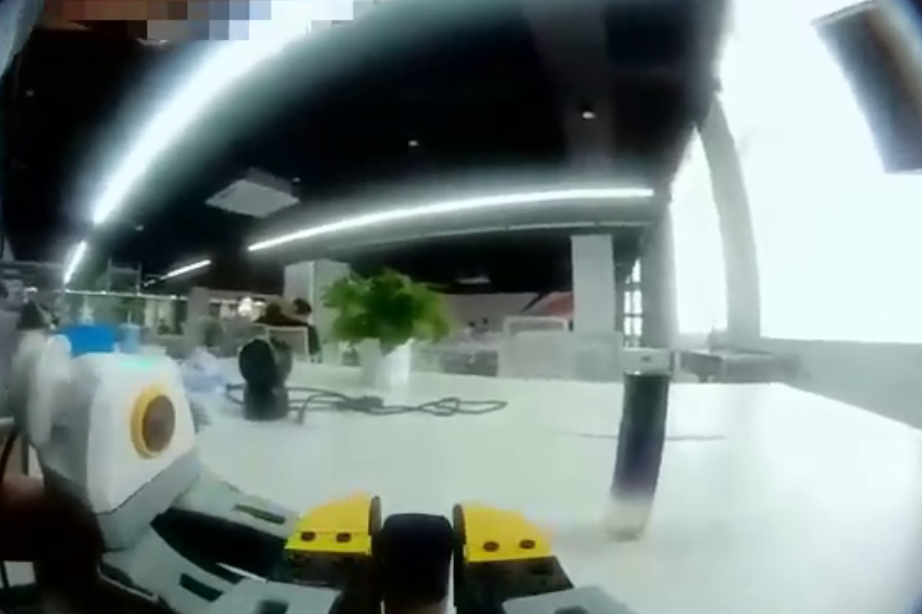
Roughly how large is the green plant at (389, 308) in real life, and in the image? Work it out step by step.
Actual size ≈ 28.2 cm
Endpoints: (334, 322), (438, 297)
Size in the image = √((438 − 334)² + (322 − 297)²) = 107 px
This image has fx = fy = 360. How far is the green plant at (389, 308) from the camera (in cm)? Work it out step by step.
Distance = focal length × actual size / size in the image = 360 × 28.2 / 107 = 94.9 cm
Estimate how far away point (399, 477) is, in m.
0.348
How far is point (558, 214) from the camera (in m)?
4.253
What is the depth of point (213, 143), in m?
2.497
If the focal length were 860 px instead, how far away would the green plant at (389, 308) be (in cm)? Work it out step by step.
Distance = focal length × actual size / size in the image = 860 × 28.2 / 107 = 226.7 cm
